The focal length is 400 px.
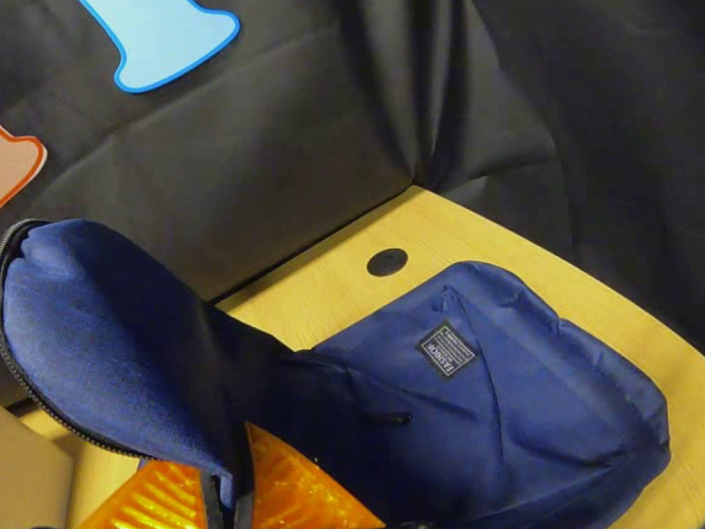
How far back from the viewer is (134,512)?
66 mm

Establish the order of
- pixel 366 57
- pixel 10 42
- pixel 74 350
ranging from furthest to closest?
pixel 366 57 → pixel 10 42 → pixel 74 350

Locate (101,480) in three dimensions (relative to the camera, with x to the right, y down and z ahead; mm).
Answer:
(-293, 324, 353)

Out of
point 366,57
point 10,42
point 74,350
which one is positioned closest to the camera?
point 74,350

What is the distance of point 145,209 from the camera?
0.420 metres

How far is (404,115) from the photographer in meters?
0.531

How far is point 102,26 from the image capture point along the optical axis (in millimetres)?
299

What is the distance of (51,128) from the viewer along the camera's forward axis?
318mm

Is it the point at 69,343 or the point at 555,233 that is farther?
the point at 555,233

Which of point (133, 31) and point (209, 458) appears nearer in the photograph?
point (209, 458)

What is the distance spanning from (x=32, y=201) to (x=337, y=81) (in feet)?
1.385

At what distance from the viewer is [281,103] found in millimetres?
442

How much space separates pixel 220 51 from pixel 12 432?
0.610 m

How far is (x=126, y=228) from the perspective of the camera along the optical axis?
0.416 metres

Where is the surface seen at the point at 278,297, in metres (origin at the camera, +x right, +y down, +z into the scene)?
(-0.101, 0.051, 0.531)

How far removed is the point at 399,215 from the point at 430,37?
1.020 ft

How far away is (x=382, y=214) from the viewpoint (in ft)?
1.998

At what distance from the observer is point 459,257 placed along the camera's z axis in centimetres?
46.3

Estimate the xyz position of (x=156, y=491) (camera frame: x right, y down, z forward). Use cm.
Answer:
(-4.5, 6.8, 7.6)

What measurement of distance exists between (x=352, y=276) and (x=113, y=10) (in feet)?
1.585

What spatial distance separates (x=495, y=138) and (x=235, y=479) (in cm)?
62.0

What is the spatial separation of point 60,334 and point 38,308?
0.011m

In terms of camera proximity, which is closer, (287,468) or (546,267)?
(287,468)
